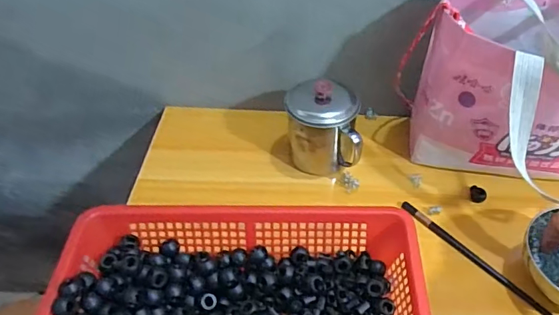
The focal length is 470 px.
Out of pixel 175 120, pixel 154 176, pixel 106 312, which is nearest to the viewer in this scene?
pixel 106 312

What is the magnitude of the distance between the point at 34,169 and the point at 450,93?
25.49 inches

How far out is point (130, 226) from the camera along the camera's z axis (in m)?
0.453

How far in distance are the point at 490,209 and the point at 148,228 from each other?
36.9 cm

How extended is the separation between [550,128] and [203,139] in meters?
0.407

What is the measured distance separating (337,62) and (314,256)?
269 millimetres

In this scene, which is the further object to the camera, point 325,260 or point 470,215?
point 470,215

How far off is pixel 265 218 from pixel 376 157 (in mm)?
199

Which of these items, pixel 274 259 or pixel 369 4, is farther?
pixel 369 4

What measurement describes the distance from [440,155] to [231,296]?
0.947ft

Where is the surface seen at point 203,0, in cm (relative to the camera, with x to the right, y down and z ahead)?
(-8.7, -18.3, 57.3)

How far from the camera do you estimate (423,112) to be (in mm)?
533

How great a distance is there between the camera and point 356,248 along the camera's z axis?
45.0 centimetres

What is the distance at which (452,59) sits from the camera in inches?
18.09

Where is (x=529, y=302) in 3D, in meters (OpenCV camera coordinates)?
(0.243, 0.141, 0.434)

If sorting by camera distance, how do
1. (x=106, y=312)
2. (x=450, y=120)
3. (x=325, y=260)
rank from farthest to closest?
1. (x=450, y=120)
2. (x=325, y=260)
3. (x=106, y=312)

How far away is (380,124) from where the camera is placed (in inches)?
25.17

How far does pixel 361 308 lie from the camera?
40.2cm

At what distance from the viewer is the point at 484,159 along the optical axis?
1.704ft

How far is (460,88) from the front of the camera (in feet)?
1.558

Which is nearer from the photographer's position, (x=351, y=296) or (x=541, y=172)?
(x=351, y=296)

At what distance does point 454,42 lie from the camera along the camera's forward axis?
0.447 metres

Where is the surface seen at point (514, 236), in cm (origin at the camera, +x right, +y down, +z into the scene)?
(25.4, 8.6, 48.7)
